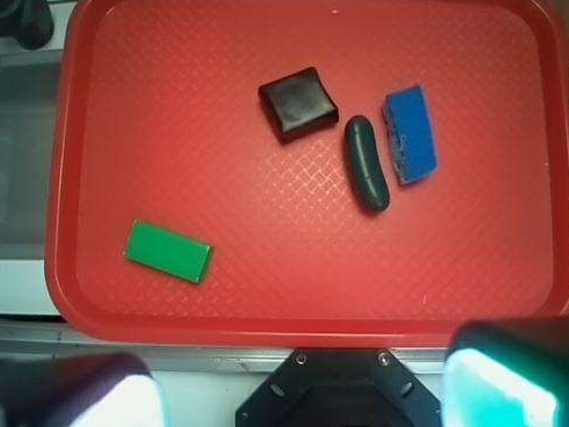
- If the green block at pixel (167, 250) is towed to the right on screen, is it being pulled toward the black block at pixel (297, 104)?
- Yes.
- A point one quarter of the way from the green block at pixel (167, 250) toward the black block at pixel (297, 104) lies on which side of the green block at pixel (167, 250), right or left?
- Right.
